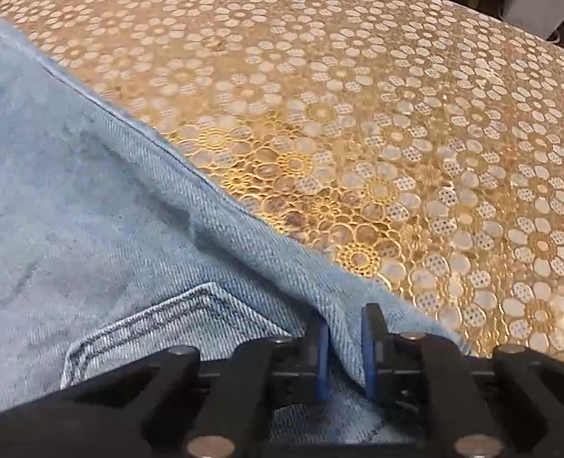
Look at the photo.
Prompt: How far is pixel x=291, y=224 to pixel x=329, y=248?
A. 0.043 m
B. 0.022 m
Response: B. 0.022 m

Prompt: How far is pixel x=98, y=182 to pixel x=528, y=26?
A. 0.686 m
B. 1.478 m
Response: B. 1.478 m

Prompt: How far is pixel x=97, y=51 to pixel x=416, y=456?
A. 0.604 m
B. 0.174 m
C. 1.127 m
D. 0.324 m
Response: D. 0.324 m

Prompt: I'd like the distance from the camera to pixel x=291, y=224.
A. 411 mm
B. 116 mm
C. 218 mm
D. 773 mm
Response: C. 218 mm

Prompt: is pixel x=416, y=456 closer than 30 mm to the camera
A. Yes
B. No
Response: B. No

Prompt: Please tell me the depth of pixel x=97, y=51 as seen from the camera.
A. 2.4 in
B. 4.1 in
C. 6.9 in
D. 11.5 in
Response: D. 11.5 in

